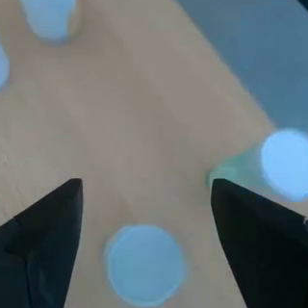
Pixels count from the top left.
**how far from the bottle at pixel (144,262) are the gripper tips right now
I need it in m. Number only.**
0.023

